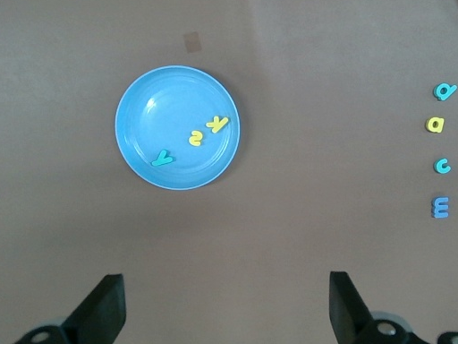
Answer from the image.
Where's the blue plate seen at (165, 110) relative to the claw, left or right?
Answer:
left
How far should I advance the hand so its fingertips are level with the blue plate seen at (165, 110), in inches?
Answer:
around 16.1 in
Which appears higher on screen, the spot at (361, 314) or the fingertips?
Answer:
the fingertips
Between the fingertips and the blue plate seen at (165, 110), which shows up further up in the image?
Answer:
the blue plate seen at (165, 110)
